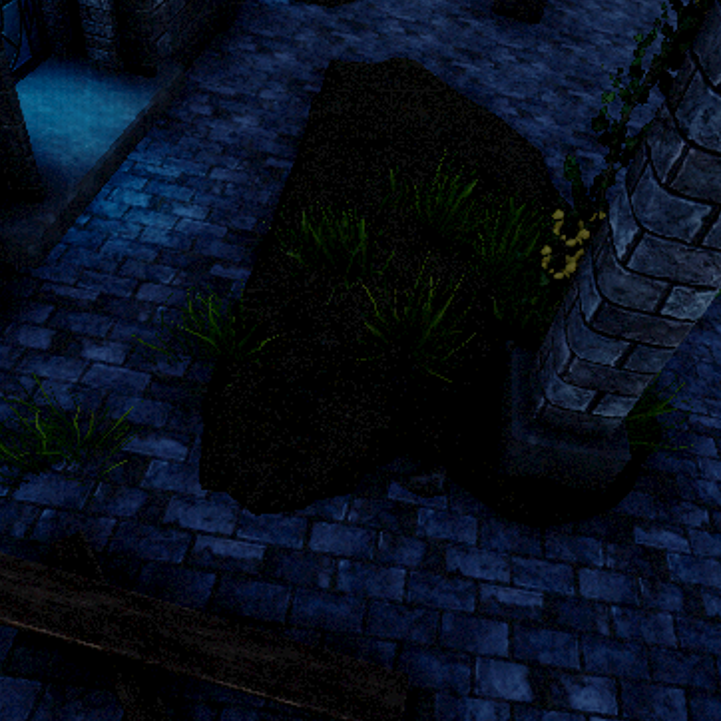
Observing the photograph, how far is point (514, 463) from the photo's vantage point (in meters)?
3.64

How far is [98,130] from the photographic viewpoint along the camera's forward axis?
15.0 ft

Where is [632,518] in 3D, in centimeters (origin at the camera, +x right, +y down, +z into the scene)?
(168, 96, 378)

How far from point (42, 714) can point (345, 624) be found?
1.29 metres

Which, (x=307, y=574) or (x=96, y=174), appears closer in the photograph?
(x=307, y=574)

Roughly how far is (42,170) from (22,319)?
3.08 feet

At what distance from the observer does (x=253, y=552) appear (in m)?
3.42

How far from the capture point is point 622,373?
307cm

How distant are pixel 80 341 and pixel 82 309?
275 millimetres

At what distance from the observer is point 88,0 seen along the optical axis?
183 inches

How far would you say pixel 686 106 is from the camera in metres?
2.21

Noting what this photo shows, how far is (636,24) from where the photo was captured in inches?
381

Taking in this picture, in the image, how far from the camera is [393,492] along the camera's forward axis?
147 inches

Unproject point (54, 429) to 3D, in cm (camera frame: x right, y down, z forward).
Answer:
(-162, 36, 371)

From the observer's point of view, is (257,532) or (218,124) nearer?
(257,532)

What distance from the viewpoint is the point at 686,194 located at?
2299 mm

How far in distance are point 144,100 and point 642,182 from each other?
3886 mm

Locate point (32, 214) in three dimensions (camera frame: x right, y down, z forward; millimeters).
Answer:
(-1882, -872, 3956)

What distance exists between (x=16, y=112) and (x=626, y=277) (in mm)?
3260

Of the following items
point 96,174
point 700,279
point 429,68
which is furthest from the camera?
point 429,68

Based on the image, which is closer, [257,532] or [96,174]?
[257,532]

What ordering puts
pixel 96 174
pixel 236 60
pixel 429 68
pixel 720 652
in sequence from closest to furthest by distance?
pixel 720 652, pixel 96 174, pixel 236 60, pixel 429 68

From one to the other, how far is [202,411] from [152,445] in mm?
335
